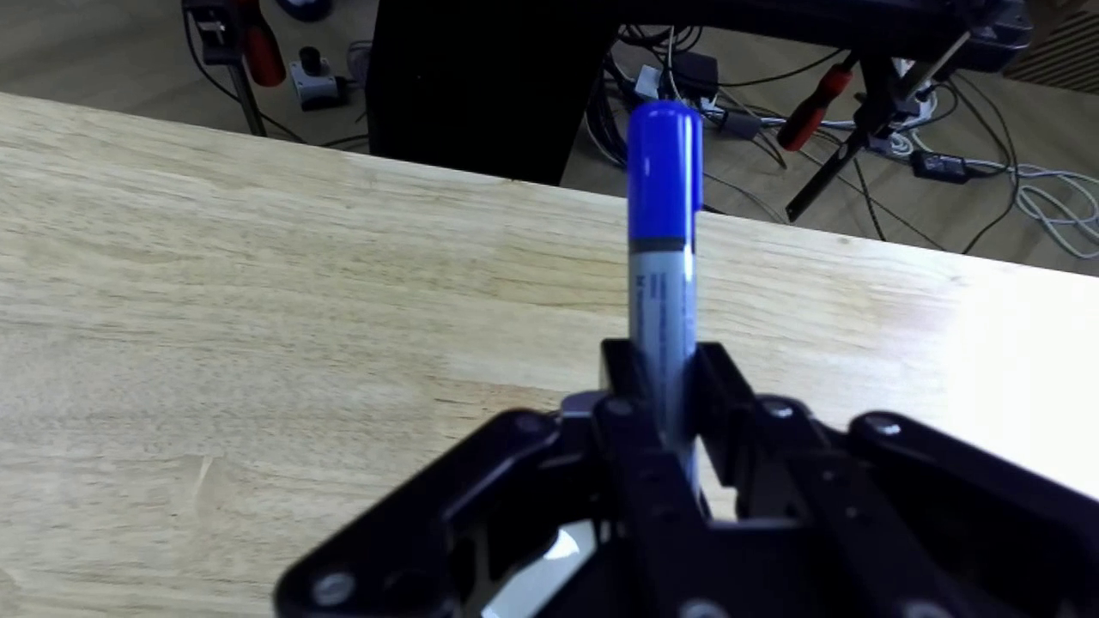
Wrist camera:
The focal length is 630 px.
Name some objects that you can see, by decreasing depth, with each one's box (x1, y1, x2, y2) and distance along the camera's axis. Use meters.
black power adapter: [909, 150, 970, 185]; 1.530 m
black power adapter: [671, 52, 719, 100]; 1.428 m
red screwdriver: [777, 52, 858, 151]; 0.599 m
red screwdriver: [236, 0, 286, 88]; 0.496 m

